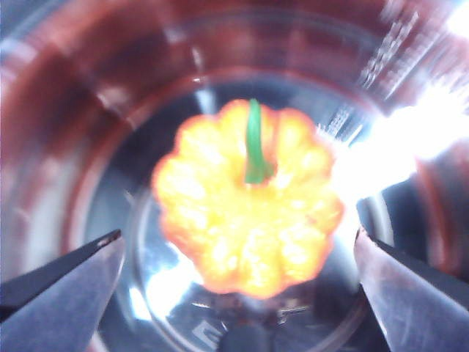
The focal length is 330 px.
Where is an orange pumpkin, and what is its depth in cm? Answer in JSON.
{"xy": [253, 209], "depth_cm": 12.4}
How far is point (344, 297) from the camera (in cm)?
18.2
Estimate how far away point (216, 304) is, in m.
0.18
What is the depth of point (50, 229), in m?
0.15
